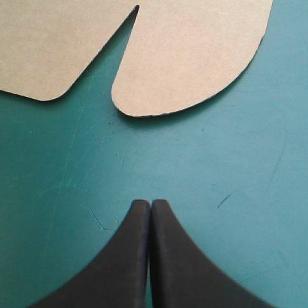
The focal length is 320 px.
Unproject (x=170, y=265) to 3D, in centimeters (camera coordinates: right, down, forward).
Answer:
(0.4, 2.7, 7.8)

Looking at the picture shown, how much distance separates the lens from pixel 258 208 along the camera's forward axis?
0.202 meters

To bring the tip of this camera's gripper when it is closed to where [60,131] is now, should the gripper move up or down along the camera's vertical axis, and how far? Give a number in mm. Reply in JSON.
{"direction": "up", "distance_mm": 42}

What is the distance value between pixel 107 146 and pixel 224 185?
8.3 cm

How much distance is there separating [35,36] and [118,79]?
0.080 m

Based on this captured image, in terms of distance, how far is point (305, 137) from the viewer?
213mm

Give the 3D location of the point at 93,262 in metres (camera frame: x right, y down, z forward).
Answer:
(-0.015, 0.026, 0.078)

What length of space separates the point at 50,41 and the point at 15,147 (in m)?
0.087

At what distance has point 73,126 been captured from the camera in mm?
225

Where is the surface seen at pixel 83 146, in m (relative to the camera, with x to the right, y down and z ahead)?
(-0.050, -0.006, 0.221)

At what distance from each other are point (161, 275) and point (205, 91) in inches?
6.66

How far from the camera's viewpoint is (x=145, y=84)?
0.227 metres

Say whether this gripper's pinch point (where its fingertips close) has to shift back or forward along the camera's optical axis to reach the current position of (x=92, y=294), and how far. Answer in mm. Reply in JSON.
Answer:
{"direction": "back", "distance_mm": 60}

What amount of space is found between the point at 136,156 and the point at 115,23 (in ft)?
0.362

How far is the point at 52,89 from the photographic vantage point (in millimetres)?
232

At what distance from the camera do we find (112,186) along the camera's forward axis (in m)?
0.211

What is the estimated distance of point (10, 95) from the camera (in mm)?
235

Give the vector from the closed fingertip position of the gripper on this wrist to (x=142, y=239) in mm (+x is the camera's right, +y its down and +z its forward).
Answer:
(-2, -2, -34)

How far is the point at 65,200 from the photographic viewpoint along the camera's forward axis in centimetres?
21.1

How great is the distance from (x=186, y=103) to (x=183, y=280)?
16.4cm

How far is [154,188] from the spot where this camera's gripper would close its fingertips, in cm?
8.6

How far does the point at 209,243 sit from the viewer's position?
197 mm
